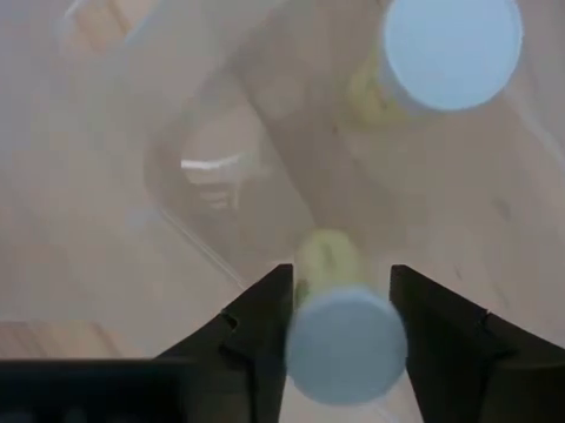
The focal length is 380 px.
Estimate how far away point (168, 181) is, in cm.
14.0
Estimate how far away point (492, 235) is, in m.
0.150
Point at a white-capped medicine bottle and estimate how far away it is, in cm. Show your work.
Location: (345, 346)
Opposite edges: (292, 313), (402, 325)
Size in pixels = sqrt((402 - 292)**2 + (325 - 313)**2) = 111 px
Physical size ~ 2.5 cm
Depth = focal length * physical size / size in pixels = 380 * 2.5 / 111 = 8.6 cm
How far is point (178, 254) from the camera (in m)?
0.145
